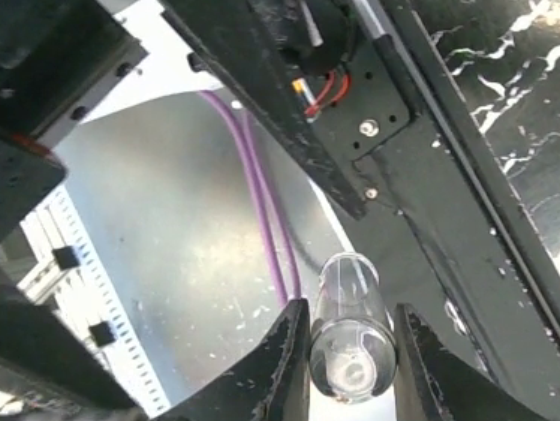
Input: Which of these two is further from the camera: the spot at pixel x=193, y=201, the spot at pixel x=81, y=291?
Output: the spot at pixel x=81, y=291
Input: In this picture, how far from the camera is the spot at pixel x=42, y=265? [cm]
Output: about 79.1 centimetres
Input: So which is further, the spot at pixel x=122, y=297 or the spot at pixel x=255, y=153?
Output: the spot at pixel x=122, y=297
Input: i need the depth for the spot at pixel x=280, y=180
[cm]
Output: about 54.9 centimetres
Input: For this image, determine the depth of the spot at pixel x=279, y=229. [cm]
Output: about 56.0 centimetres
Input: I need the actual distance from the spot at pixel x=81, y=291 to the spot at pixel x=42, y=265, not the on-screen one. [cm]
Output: about 5.8 centimetres
